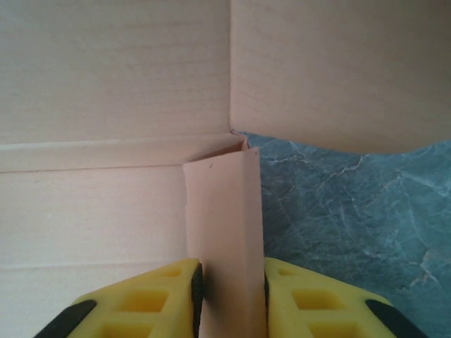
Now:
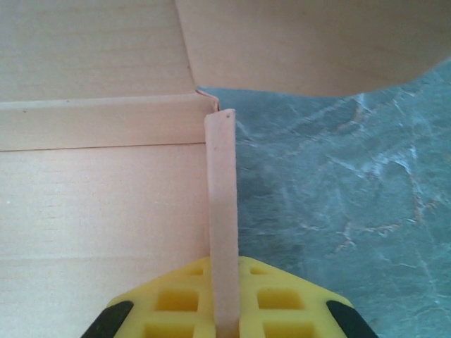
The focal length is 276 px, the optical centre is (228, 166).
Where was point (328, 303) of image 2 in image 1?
on the gripper
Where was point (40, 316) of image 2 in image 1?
hidden
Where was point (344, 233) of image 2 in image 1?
[422, 264]
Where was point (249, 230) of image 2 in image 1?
[302, 254]
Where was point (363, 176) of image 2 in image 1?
[447, 194]
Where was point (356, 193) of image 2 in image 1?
[437, 216]
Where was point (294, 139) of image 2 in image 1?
[352, 152]
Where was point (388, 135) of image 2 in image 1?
out of view
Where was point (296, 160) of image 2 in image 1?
[355, 177]
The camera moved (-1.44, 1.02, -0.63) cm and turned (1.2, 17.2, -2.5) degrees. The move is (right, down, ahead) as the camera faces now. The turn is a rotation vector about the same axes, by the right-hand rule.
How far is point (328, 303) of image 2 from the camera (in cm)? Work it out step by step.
Same point in image 1: it moves with the camera, so can't triangulate
Depth by eye: about 6.2 cm
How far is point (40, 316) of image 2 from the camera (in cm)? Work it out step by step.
Same point in image 1: hidden, so can't triangulate
Depth by eye: about 11.8 cm
